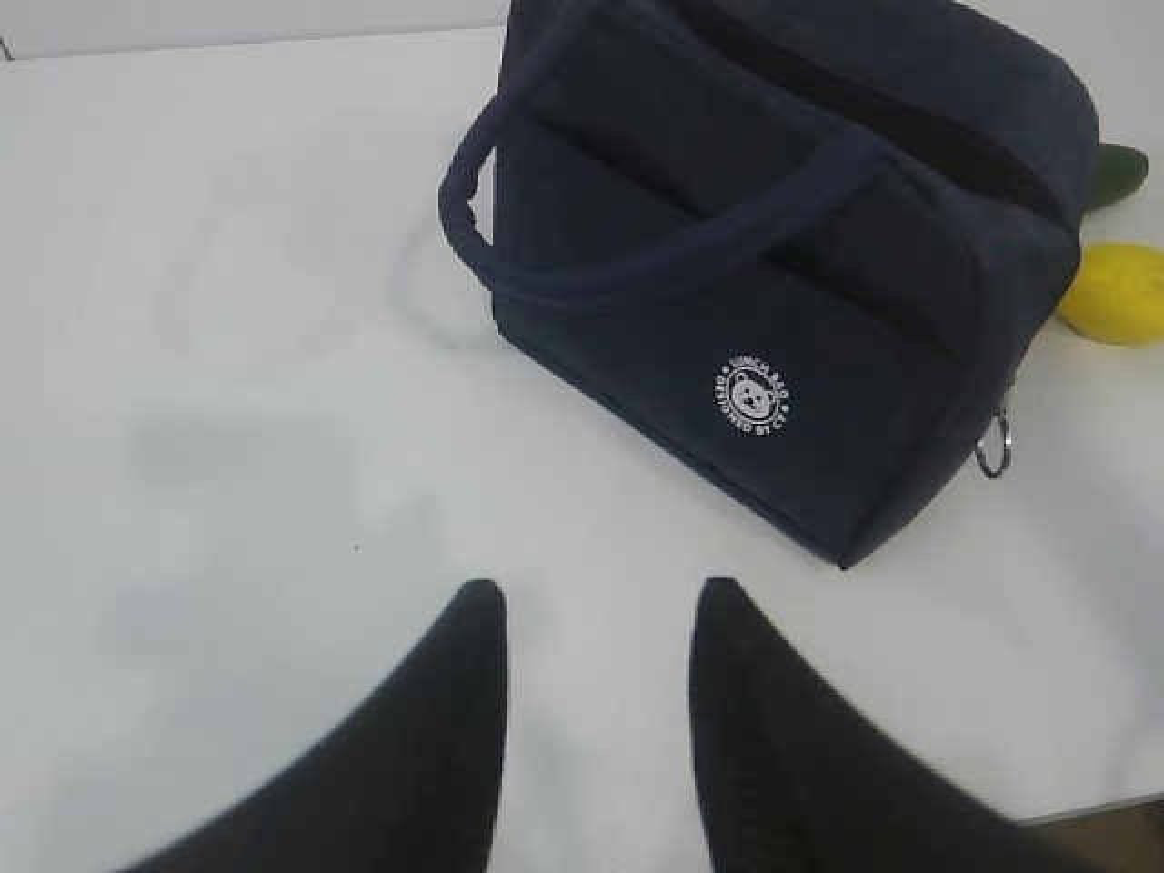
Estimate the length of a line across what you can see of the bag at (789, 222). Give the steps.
Actual span: about 23.0 cm
Endpoints: (505, 64), (1023, 352)
Span in pixels = sqrt((1023 - 505)^2 + (352 - 64)^2) = 593 px
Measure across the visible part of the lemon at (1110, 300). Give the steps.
Actual span: about 5.7 cm
Endpoints: (1110, 244), (1110, 342)
Span in pixels = 342 - 244 = 98 px
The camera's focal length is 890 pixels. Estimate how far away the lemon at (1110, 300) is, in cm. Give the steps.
Depth = focal length * actual span / span in pixels = 890 * 5.7 / 98 = 51.8 cm
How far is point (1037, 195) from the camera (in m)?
0.317
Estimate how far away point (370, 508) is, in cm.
43.0
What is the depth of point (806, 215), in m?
0.298
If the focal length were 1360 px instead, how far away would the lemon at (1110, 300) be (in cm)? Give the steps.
Depth = focal length * actual span / span in pixels = 1360 * 5.7 / 98 = 79.1 cm
